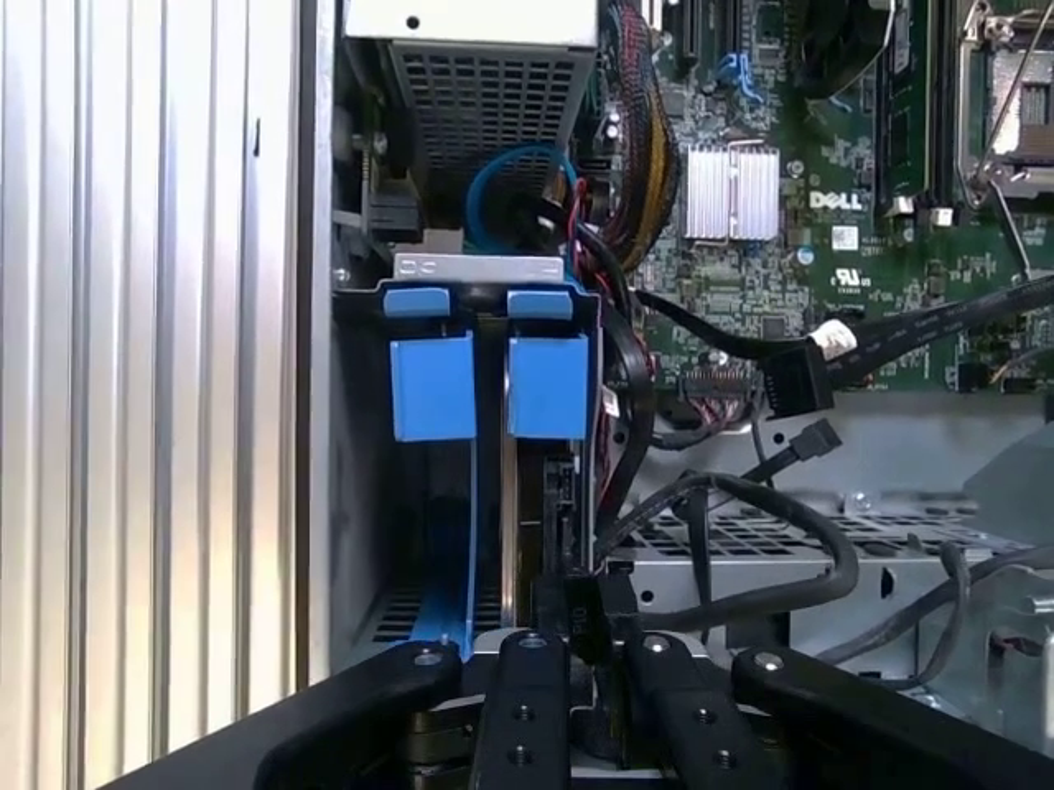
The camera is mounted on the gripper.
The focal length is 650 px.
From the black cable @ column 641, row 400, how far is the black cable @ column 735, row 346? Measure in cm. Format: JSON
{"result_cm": 12.4}
